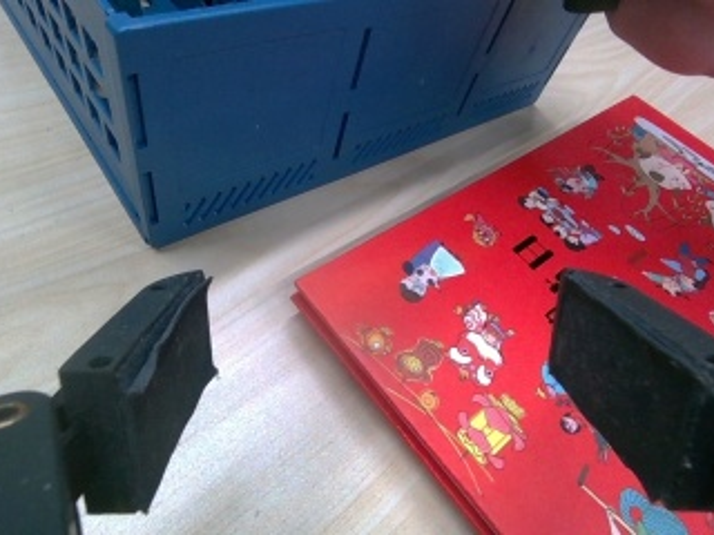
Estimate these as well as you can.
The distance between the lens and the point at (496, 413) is 0.154 m.
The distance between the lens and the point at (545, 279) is 0.190 m.
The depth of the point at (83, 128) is 0.199 m.
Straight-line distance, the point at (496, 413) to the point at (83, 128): 0.197 m.
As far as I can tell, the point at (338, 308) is 0.164 m from the camera.
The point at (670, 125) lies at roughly 0.274 m from the camera.
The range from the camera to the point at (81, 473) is 0.063 m.
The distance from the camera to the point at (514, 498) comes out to 0.140 m.
